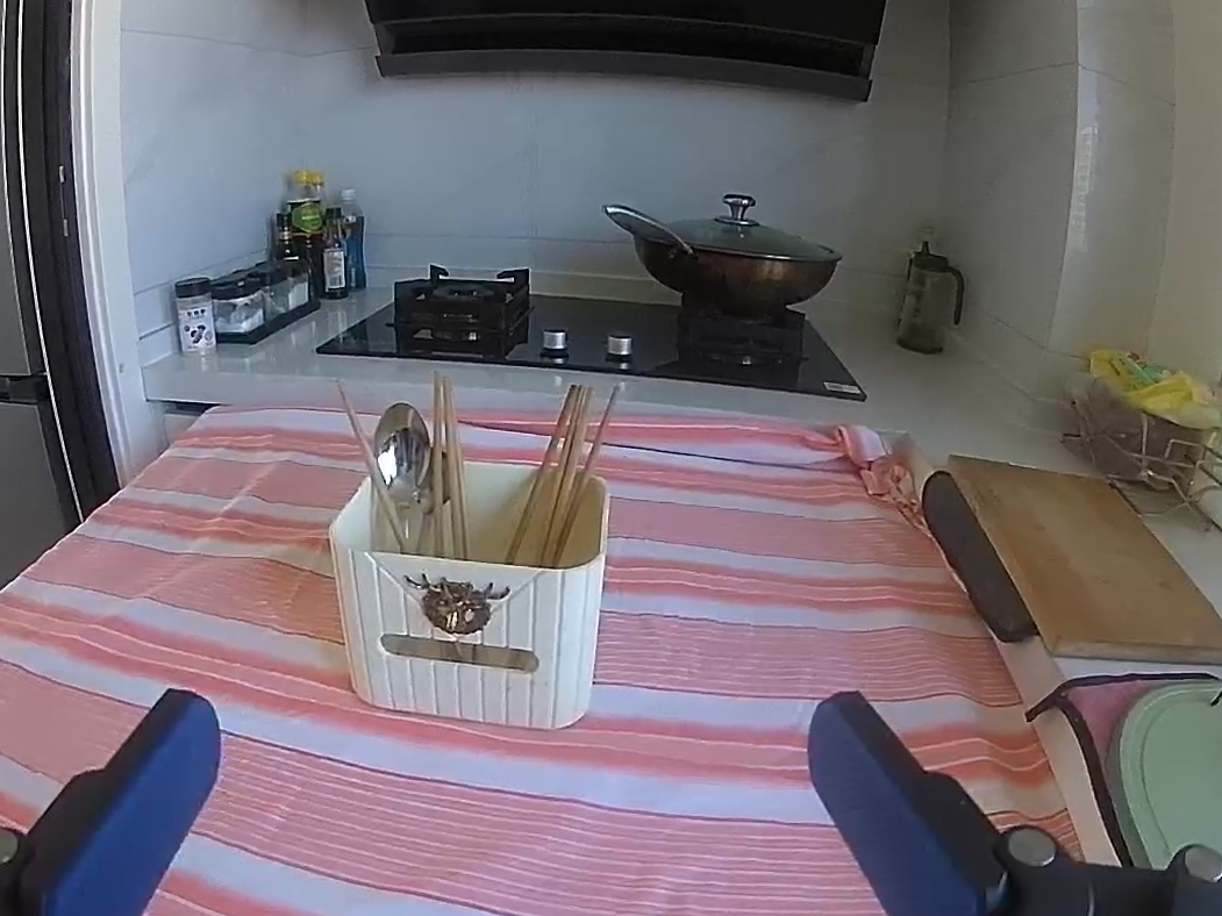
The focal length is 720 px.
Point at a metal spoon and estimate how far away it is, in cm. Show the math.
Pixel: (404, 446)
Edge pixels: (391, 405), (423, 523)
Size in the image = √((423 − 391)² + (523 − 405)²) = 122 px
Actual size ≈ 8.3 cm
Depth = focal length × actual size ÷ size in the image = 720 × 8.3 ÷ 122 = 49.0 cm
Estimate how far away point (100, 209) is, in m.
0.785
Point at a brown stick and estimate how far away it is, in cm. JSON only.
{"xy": [558, 436], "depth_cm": 49.4}
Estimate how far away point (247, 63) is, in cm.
104.1
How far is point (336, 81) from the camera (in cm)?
124.1
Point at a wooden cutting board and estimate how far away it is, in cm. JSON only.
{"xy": [1101, 588], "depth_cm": 41.9}
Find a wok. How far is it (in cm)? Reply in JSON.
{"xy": [745, 267], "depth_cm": 88.5}
